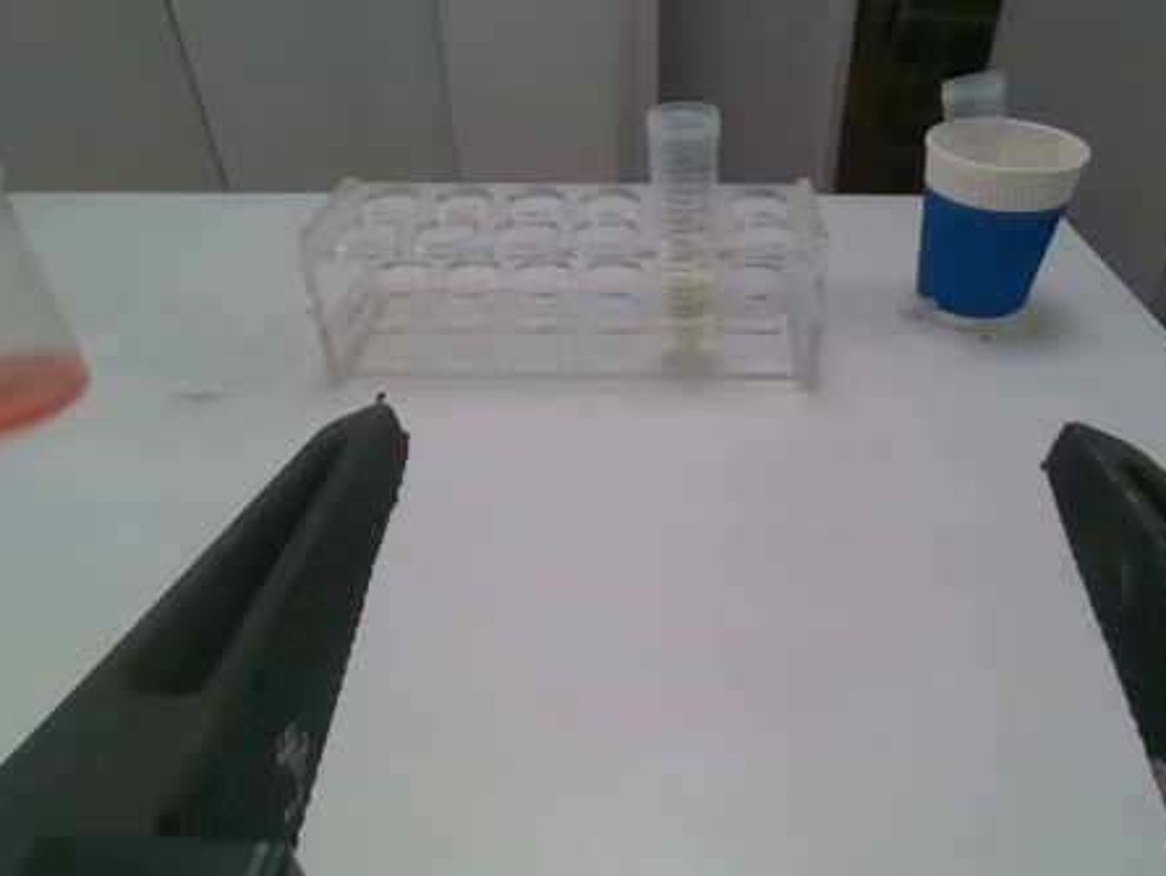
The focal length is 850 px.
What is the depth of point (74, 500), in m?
0.35
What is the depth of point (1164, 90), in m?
1.38
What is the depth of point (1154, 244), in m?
1.52
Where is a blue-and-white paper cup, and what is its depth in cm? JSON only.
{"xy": [994, 205], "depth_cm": 40.8}
